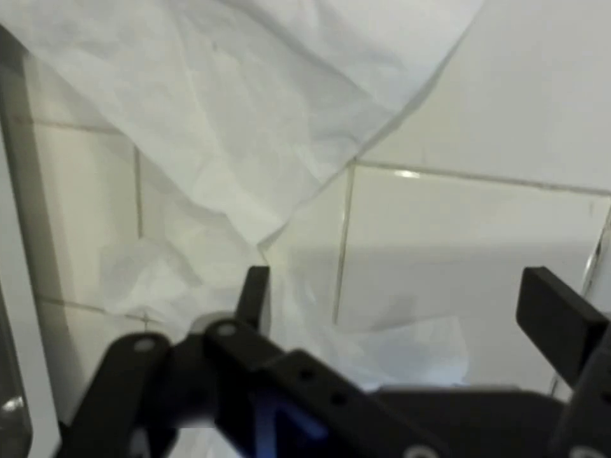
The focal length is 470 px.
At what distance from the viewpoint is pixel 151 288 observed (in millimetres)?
251

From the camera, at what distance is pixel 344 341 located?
0.870 feet

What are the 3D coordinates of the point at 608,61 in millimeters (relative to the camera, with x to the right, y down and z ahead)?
(126, -70, 194)

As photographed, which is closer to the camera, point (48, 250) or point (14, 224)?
point (14, 224)

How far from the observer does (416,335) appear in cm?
25.7

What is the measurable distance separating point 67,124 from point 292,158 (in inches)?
4.79

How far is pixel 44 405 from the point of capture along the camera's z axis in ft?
0.971

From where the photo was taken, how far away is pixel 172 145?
22.0 cm

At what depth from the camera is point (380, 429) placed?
7.4 centimetres

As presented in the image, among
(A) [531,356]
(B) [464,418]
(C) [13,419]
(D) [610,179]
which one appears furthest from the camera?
(C) [13,419]

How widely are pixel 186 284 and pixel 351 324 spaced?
9.5 cm

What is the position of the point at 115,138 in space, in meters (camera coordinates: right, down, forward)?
(-0.098, -0.047, 0.241)

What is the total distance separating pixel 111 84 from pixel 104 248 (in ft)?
0.340

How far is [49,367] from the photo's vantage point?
0.325 metres

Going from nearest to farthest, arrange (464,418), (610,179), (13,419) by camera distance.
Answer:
1. (464,418)
2. (610,179)
3. (13,419)

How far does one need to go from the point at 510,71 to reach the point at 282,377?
17.7 centimetres

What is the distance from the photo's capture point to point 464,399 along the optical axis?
0.305ft

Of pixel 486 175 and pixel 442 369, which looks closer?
pixel 486 175

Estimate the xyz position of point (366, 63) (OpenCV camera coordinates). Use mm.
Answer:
(28, -75, 212)

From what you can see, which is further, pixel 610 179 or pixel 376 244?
pixel 376 244

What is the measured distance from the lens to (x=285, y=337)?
0.255 metres

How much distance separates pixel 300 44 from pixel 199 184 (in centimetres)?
8.2

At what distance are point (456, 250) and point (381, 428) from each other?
176 mm
